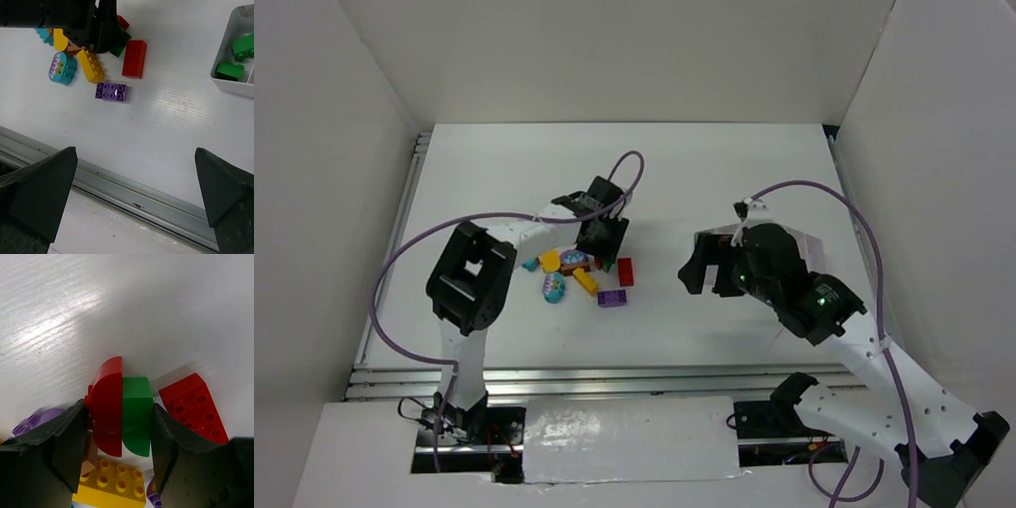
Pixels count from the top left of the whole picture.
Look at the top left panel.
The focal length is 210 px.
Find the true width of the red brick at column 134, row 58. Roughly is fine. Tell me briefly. 4 cm, roughly.
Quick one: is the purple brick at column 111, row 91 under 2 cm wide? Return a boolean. false
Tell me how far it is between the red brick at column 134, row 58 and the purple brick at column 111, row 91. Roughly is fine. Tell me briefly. About 7 cm, straight-line.
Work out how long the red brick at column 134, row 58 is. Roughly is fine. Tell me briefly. Approximately 7 cm.
